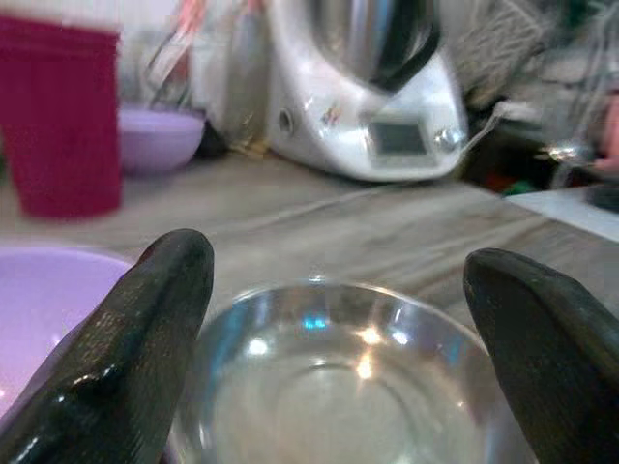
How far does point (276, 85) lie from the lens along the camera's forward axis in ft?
1.80

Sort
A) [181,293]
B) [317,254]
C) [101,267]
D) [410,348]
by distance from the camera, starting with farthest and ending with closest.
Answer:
1. [317,254]
2. [410,348]
3. [101,267]
4. [181,293]

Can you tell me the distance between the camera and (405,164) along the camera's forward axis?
0.55 m

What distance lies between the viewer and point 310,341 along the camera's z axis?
8.67 inches

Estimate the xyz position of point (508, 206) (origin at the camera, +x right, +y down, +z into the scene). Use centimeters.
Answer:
(27.3, -3.5, 54.9)

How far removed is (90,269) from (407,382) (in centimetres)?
16.5

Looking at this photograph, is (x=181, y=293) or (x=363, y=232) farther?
(x=363, y=232)

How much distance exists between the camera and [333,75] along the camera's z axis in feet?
1.75

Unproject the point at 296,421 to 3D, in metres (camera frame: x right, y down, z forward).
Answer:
(-0.008, 0.091, 0.188)

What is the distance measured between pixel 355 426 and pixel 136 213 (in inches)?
11.65

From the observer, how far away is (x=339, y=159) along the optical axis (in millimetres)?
500

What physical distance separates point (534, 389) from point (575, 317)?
0.058ft

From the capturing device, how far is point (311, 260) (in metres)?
0.34

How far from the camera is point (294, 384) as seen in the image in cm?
20.3

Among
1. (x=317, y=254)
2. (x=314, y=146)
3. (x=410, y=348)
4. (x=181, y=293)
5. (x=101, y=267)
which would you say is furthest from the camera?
(x=314, y=146)

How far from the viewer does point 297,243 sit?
0.36m

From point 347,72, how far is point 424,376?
0.45 meters

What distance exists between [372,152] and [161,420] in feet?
1.60

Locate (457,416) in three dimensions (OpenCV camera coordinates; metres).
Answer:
(0.070, 0.090, 0.190)

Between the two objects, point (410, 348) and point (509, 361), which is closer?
point (509, 361)

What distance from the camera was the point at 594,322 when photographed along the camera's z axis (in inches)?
2.55

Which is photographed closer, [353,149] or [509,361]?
[509,361]

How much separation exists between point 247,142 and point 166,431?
0.61 m
